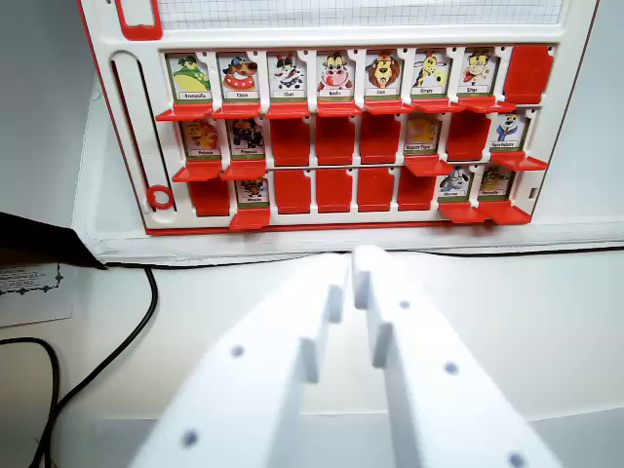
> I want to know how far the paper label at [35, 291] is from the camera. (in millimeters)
About 271 millimeters from the camera.
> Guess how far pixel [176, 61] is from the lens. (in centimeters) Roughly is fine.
22 centimeters from the camera.
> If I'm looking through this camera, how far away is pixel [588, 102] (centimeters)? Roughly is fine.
Close to 30 centimeters.
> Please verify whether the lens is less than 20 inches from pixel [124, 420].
yes
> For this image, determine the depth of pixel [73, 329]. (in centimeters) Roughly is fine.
Looks like 26 centimeters.
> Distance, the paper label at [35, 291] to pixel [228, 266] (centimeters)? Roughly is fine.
15 centimeters
